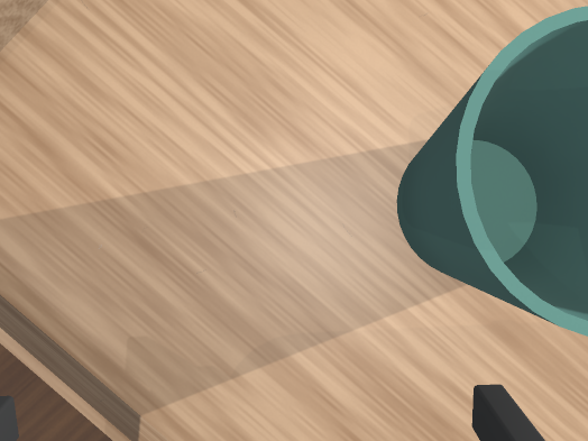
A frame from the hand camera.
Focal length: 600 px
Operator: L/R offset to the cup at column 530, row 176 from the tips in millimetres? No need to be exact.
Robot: 92 mm right
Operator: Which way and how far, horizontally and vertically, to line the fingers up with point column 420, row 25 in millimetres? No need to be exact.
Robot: 56 mm right / 92 mm up
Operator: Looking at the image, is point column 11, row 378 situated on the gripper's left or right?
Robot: left
